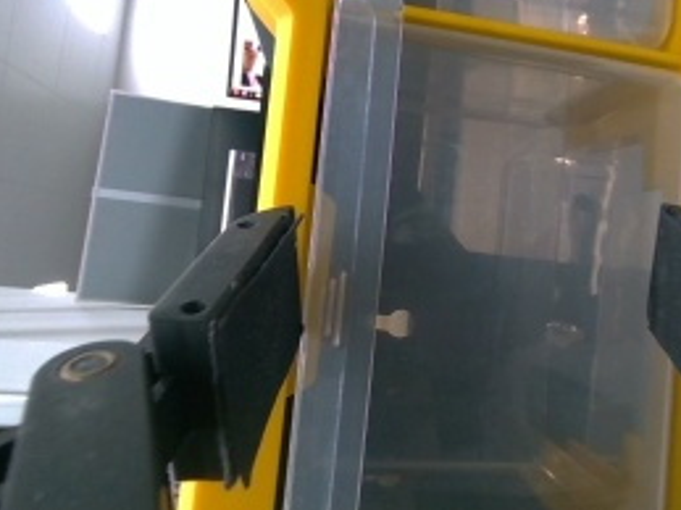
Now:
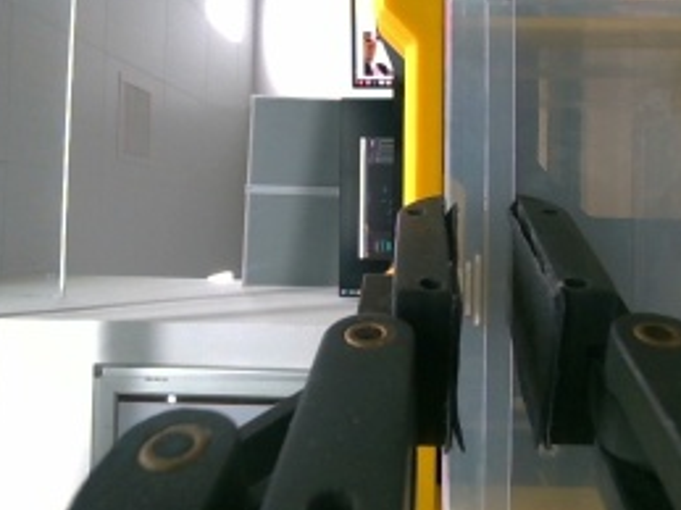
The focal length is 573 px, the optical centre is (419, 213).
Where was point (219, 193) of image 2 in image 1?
[60, 193]
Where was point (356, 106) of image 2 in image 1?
[229, 117]
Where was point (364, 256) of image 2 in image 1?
hidden
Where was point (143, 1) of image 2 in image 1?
out of view
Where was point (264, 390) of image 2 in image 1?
hidden
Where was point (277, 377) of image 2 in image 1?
hidden
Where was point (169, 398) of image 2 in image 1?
out of view
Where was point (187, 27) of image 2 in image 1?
[42, 6]
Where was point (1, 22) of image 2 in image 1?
out of view
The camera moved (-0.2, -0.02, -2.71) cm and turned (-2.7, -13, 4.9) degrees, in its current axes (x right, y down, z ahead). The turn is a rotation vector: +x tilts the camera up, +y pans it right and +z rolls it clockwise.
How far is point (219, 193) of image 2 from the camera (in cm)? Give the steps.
In image 1: (60, 193)
Lens distortion: small
Corrected for the turn = (60, 193) rotated by (2.7, 13, -4.9) degrees = (219, 192)
Parallax in y = 192 − 193 = -1 px, too small to triangulate
Depth ≈ 354.8 cm
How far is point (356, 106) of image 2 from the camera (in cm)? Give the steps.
In image 1: (229, 117)
Lens distortion: small
Corrected for the turn = (229, 117) rotated by (2.7, 13, -4.9) degrees = (356, 105)
Parallax in y = 105 − 106 = -1 px, too small to triangulate
Depth ≈ 169.8 cm
